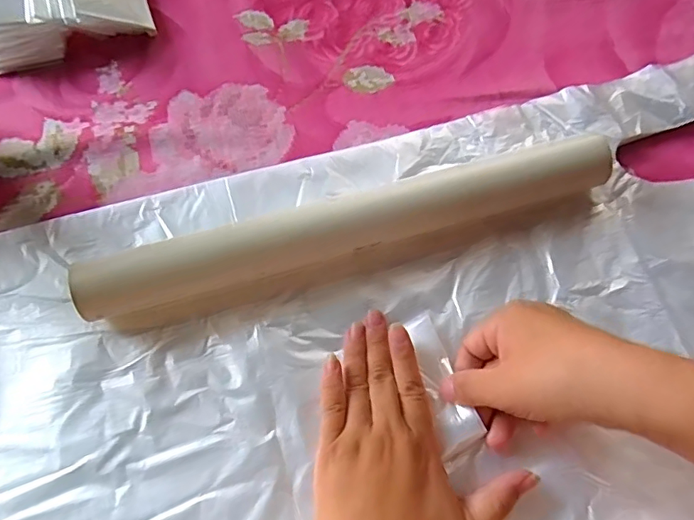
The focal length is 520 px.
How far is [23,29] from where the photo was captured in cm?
41.4

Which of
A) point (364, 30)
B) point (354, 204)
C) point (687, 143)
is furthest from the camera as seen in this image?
point (364, 30)

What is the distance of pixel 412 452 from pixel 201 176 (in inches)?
9.71

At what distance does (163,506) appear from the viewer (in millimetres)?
296

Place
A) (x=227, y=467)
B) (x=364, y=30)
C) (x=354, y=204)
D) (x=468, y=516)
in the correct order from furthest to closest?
(x=364, y=30) > (x=354, y=204) > (x=227, y=467) > (x=468, y=516)

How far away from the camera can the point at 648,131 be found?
390 mm

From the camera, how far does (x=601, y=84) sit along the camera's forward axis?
1.339 feet

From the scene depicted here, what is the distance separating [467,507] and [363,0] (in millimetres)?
413

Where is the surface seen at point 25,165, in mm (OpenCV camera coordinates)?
(-245, -73, 394)

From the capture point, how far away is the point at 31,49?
0.424 meters

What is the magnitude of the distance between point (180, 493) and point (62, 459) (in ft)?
0.241

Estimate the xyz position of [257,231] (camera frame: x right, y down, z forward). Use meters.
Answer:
(-0.058, -0.018, 0.334)

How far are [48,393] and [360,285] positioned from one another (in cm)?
20.6

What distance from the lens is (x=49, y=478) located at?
0.982 feet

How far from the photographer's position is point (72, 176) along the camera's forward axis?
0.391 m

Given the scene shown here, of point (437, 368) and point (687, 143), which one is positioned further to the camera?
point (687, 143)

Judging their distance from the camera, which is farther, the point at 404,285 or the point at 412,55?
the point at 412,55

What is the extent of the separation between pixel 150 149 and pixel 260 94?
0.320 feet

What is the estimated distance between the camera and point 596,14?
450 millimetres

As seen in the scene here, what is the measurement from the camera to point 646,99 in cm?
39.8

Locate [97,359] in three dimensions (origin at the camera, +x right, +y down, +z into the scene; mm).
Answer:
(-159, 64, 329)

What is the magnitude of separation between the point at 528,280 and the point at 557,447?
4.17 inches
